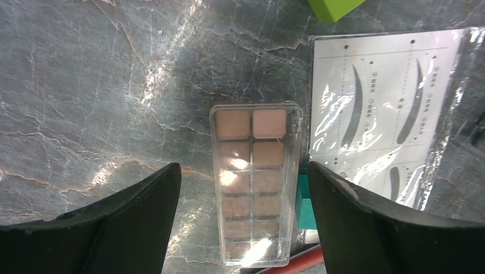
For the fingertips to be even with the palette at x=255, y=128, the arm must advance 1.7 cm.
